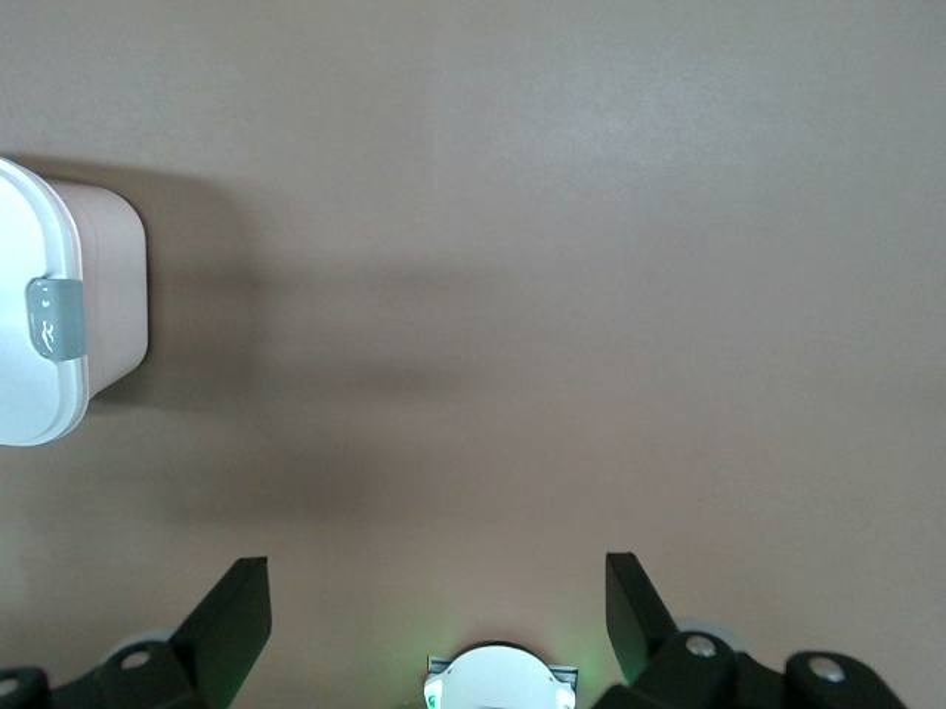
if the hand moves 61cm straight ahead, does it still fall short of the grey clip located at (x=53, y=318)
No
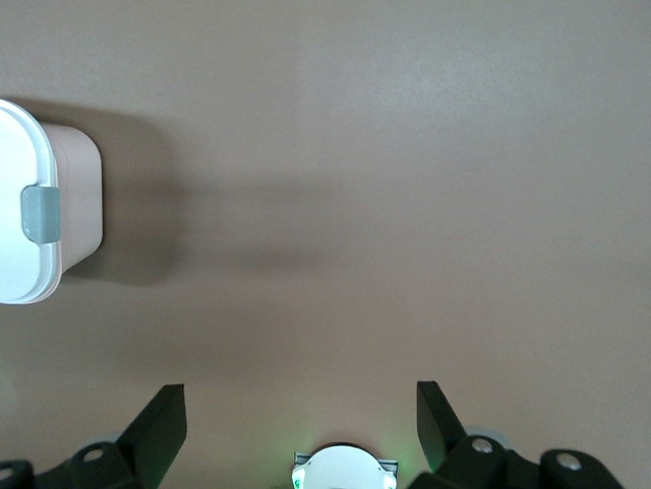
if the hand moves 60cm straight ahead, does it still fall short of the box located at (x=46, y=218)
No
